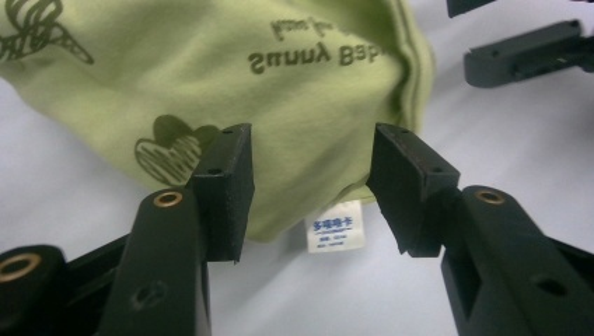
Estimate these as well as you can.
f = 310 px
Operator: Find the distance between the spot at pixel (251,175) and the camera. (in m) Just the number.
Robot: 0.104
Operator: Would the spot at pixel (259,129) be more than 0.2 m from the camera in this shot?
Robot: No.
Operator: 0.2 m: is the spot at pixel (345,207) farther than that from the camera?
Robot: No.
